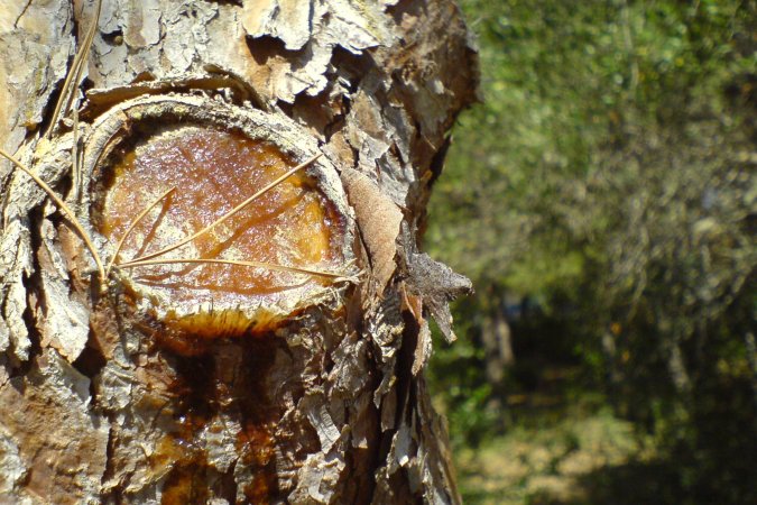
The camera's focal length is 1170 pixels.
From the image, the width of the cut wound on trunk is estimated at 86 mm.
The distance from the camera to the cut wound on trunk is 405 mm.
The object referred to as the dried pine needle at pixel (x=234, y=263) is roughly 79 mm long.
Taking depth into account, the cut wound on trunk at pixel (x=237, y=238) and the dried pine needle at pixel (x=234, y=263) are 13 mm apart.
